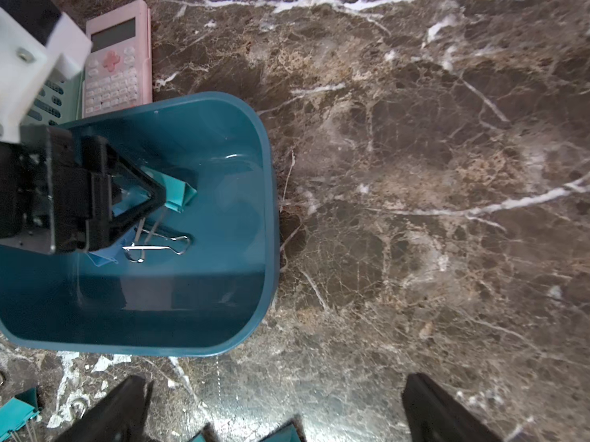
How far across, left or right, is the teal folded-metal binder clip seen at (180, 192) from the jaws? (in cm) No need to be exact. Digits only. Count right as positive.
-8

Give the straight-line distance between the pink calculator seen at (117, 62) and the tool tip. (in cm) No need to be exact. Digits only.
33

Question for the scene: gripper goes 38 cm ahead in its facing direction — is the teal folded-metal binder clip seen at (180, 192) still beyond it? Reply YES or NO.
NO

